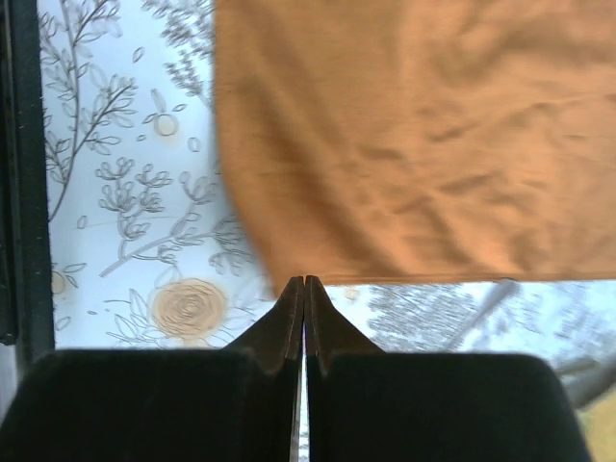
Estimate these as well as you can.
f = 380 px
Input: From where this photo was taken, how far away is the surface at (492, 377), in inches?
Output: 1.3
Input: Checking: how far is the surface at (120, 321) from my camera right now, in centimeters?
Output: 19.5
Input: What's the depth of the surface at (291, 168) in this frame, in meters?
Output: 0.182
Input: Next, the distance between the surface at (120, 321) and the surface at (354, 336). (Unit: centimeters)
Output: 15.4
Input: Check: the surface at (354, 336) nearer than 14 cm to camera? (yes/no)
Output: Yes.
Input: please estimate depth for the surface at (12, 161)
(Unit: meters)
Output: 0.152
